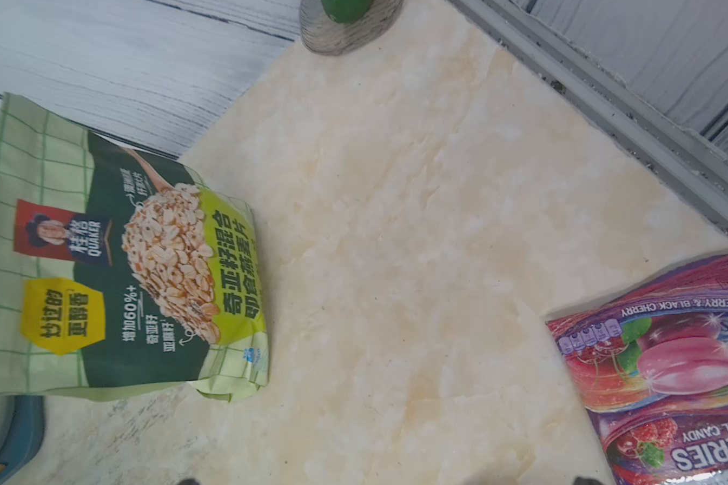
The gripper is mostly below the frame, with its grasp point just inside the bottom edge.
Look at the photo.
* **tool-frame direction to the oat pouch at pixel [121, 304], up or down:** down
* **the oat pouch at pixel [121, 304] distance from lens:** 26.0 cm
